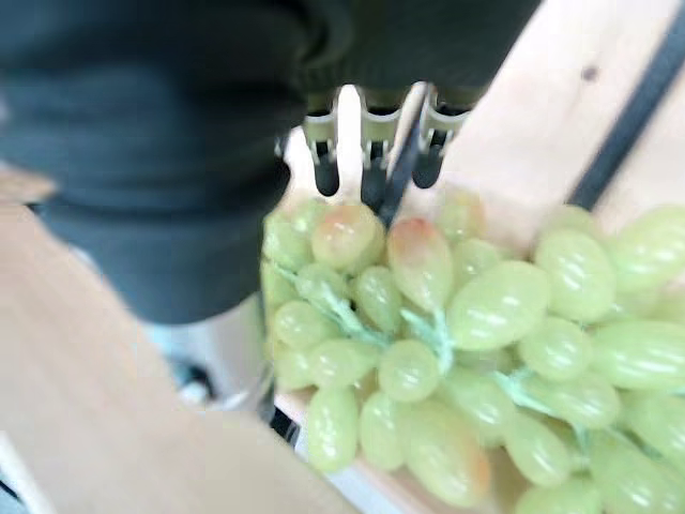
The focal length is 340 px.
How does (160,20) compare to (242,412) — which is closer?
(160,20)

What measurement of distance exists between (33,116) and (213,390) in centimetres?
6.1

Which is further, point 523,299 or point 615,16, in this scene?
point 615,16

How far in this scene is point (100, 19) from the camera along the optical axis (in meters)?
0.034

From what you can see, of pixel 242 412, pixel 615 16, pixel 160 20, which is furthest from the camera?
pixel 615 16

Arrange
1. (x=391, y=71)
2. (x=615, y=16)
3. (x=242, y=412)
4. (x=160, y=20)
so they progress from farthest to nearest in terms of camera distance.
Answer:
(x=615, y=16) > (x=242, y=412) > (x=391, y=71) > (x=160, y=20)

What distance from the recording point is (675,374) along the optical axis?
90mm

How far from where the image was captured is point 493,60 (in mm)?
68

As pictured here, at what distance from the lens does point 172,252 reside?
52mm

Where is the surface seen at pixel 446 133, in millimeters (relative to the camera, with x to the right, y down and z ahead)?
(42, -48, 116)

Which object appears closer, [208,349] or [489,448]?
[208,349]

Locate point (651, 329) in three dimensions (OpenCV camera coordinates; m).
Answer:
(0.094, 0.017, 0.096)

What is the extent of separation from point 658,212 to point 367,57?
98 millimetres

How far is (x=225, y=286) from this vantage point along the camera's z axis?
0.062 m

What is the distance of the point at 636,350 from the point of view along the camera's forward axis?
9.6cm

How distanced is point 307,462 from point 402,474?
3.2 cm

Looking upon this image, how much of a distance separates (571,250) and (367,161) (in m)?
0.082

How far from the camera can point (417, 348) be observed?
104 millimetres

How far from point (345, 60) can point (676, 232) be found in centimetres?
10.0

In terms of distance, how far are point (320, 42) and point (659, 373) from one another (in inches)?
4.69

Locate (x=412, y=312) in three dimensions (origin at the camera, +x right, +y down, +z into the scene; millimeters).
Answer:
(28, 13, 110)

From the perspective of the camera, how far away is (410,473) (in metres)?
0.101

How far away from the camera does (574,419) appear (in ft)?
0.326
